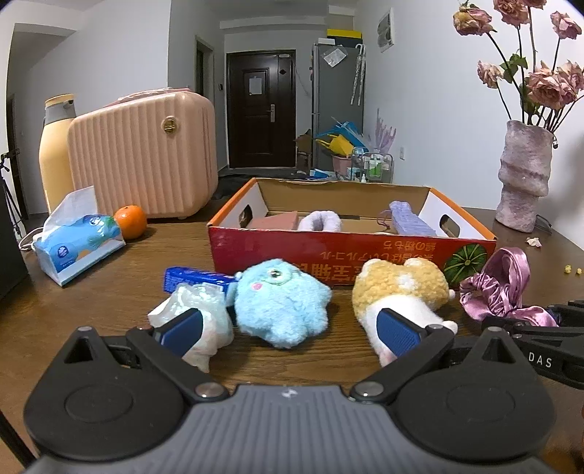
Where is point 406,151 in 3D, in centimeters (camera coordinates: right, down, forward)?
(78.7, -62.9, 166.9)

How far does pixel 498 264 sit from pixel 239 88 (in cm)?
488.5

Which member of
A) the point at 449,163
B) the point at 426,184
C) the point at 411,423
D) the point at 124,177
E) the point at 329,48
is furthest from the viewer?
the point at 329,48

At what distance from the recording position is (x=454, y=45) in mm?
846

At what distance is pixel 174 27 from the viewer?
1968mm

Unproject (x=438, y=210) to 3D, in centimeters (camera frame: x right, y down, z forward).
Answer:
(25.0, -5.7, 41.1)

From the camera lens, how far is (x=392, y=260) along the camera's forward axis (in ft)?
0.892

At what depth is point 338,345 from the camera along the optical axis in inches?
8.86

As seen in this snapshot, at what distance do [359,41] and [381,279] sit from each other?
10.562ft

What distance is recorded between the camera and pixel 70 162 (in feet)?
1.331

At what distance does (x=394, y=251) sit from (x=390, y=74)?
2121mm

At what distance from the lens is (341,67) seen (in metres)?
2.474

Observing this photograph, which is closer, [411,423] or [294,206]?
[411,423]

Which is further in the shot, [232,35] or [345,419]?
[232,35]

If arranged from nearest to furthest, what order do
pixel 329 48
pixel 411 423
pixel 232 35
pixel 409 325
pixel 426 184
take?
pixel 411 423 < pixel 409 325 < pixel 426 184 < pixel 329 48 < pixel 232 35

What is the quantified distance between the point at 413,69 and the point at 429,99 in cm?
32.9

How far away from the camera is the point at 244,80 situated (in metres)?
4.059

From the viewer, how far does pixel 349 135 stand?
93.26 inches

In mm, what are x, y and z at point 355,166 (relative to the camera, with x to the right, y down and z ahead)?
(537, -634, 2146)

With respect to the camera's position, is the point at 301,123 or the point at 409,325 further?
the point at 301,123

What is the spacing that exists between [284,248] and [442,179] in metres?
1.261

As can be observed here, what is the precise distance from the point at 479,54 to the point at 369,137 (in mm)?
1831

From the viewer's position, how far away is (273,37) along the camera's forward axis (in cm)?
365.6
